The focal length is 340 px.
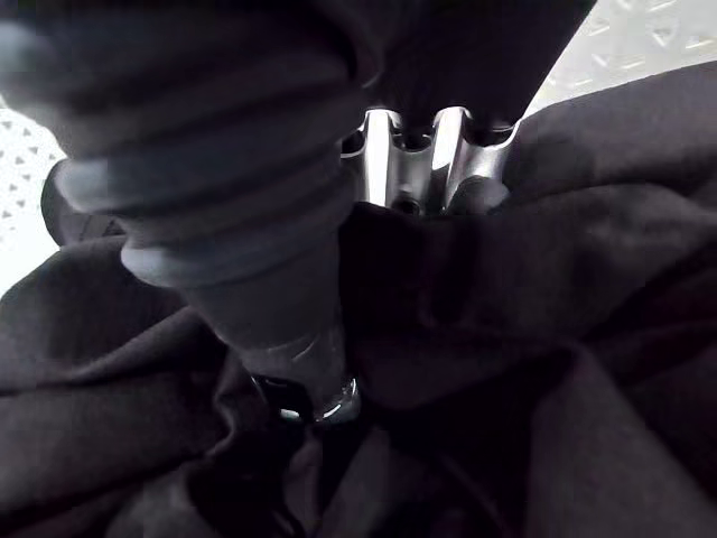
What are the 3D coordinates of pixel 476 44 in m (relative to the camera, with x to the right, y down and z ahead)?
(0.026, -0.048, 0.068)

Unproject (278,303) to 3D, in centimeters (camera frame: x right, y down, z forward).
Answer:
(-1.5, 0.4, 6.9)

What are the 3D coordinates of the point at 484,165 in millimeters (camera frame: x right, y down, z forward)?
(35, -30, 88)

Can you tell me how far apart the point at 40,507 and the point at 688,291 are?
161 millimetres

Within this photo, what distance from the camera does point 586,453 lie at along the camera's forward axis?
7.3cm

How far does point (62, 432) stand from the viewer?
77mm

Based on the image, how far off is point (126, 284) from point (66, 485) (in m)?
0.047

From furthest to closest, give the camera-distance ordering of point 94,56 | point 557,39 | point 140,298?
1. point 140,298
2. point 557,39
3. point 94,56

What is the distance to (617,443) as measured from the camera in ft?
0.235

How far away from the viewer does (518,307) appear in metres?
0.083

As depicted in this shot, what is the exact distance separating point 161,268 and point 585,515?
0.316ft

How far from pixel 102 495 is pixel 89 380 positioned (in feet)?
0.087

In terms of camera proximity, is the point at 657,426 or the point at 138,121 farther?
the point at 657,426

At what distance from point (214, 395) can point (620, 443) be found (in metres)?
0.093

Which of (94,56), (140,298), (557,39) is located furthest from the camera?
(140,298)

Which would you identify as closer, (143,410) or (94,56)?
(94,56)

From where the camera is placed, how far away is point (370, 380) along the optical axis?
0.086m

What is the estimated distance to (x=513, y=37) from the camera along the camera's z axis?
6.7cm

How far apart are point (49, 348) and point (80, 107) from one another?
0.219 ft

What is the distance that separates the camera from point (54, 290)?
82 millimetres

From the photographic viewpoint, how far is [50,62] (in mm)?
38

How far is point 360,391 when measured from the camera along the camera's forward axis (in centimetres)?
8.9

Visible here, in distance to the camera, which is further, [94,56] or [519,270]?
[519,270]
